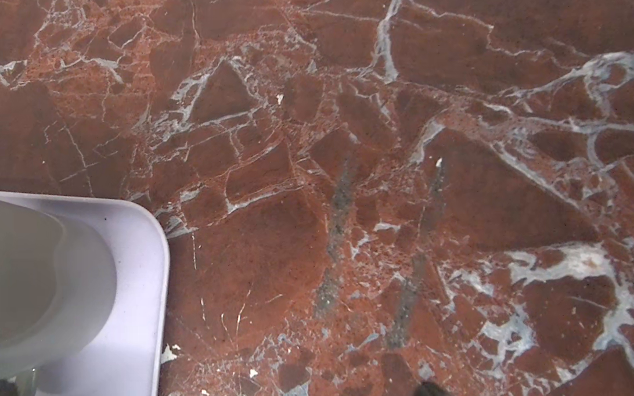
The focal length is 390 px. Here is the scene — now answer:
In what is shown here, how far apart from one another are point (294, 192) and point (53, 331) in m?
0.151

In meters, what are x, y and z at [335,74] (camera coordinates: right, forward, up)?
(0.010, 0.266, 0.076)

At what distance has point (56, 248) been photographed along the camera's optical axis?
0.162 m

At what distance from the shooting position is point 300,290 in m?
0.239

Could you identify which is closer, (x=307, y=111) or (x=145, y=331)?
(x=145, y=331)

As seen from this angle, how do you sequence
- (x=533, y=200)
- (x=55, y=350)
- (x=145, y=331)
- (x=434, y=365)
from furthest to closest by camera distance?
(x=533, y=200), (x=434, y=365), (x=145, y=331), (x=55, y=350)

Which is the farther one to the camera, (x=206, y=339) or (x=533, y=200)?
(x=533, y=200)

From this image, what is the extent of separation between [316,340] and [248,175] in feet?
0.323

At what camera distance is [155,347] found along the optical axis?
0.218 m

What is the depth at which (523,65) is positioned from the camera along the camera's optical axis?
281mm

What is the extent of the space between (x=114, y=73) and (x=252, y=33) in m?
0.100

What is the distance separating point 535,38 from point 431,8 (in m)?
0.062

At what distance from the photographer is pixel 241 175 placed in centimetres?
24.6

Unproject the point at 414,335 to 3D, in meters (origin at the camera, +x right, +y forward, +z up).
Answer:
(0.049, 0.244, -0.070)

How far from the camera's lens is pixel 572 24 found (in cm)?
28.9

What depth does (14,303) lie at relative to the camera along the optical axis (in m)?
0.124

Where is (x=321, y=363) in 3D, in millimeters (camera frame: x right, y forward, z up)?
(-1, 234, -87)

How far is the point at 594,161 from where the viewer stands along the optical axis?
0.275 metres

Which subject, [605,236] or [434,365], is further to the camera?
[605,236]

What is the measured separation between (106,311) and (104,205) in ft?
0.196

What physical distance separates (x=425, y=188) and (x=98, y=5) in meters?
0.254

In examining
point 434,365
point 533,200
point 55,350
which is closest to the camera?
point 55,350

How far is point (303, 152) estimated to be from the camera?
254mm
